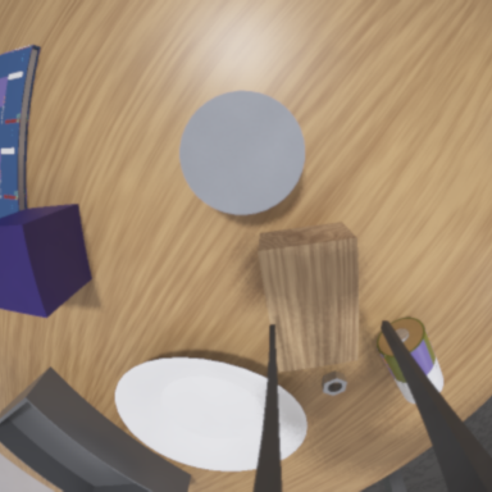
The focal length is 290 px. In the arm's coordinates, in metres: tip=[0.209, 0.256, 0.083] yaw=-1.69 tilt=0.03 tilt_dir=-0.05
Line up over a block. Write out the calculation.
Block: pixel (311, 294)
Where the gripper would land: (322, 303)
Offset right in the image ≈ -0.006 m
Offset up in the image ≈ 0.004 m
Image right, in the arm's axes = (cos(yaw), sin(yaw)) = (cos(-1.69), sin(-1.69)) = (-0.119, -0.993)
Image up, in the arm's axes = (-sin(yaw), cos(yaw)) = (0.993, -0.119)
Move = offset right × image right + offset up × image up = -0.006 × (-0.119, -0.993) + 0.004 × (0.993, -0.119) = (0.005, 0.005) m
Target = tip + move = (0.209, 0.256) + (0.005, 0.005) = (0.214, 0.261) m
Length of the move = √(0.005² + 0.005²) = 0.007 m
Lined up before moving (within 0.02 m)? 0.007 < 0.02, so yes
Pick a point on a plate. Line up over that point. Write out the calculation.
Plate: pixel (204, 413)
Where the gripper would land: (322, 303)
Offset right in the image ≈ -0.075 m
Offset up in the image ≈ -0.122 m
Image right, in the arm's axes = (cos(yaw), sin(yaw)) = (cos(-1.69), sin(-1.69)) = (-0.119, -0.993)
Image up, in the arm's axes = (-sin(yaw), cos(yaw)) = (0.993, -0.119)
Move = offset right × image right + offset up × image up = -0.075 × (-0.119, -0.993) + (-0.122) × (0.993, -0.119) = (-0.112, 0.089) m
Target = tip + move = (0.209, 0.256) + (-0.112, 0.089) = (0.097, 0.345) m
Length of the move = √((-0.112)² + 0.089²) = 0.143 m
Lined up before moving (within 0.02 m)? 0.143 ≥ 0.02, so no
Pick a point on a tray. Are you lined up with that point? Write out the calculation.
Tray: pixel (89, 434)
Where the gripper would land: (322, 303)
Offset right in the image ≈ -0.187 m
Offset up in the image ≈ -0.154 m
Image right, in the arm's axes = (cos(yaw), sin(yaw)) = (cos(-1.69), sin(-1.69)) = (-0.119, -0.993)
Image up, in the arm's axes = (-sin(yaw), cos(yaw)) = (0.993, -0.119)
Move = offset right × image right + offset up × image up = -0.187 × (-0.119, -0.993) + (-0.154) × (0.993, -0.119) = (-0.131, 0.204) m
Target = tip + move = (0.209, 0.256) + (-0.131, 0.204) = (0.078, 0.460) m
Length of the move = √((-0.131)² + 0.204²) = 0.242 m
Lined up (within 0.02 m)? 0.242 ≥ 0.02, so no
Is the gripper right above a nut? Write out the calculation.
Nut: pixel (336, 386)
Where the gripper would land: (322, 303)
Offset right in the image ≈ 0.025 m
Offset up in the image ≈ -0.088 m
Image right, in the arm's axes = (cos(yaw), sin(yaw)) = (cos(-1.69), sin(-1.69)) = (-0.119, -0.993)
Image up, in the arm's axes = (-sin(yaw), cos(yaw)) = (0.993, -0.119)
Move = offset right × image right + offset up × image up = 0.025 × (-0.119, -0.993) + (-0.088) × (0.993, -0.119) = (-0.090, -0.014) m
Target = tip + move = (0.209, 0.256) + (-0.090, -0.014) = (0.119, 0.242) m
Length of the move = √((-0.090)² + (-0.014)²) = 0.091 m
Lined up (within 0.02 m)? 0.091 ≥ 0.02, so no
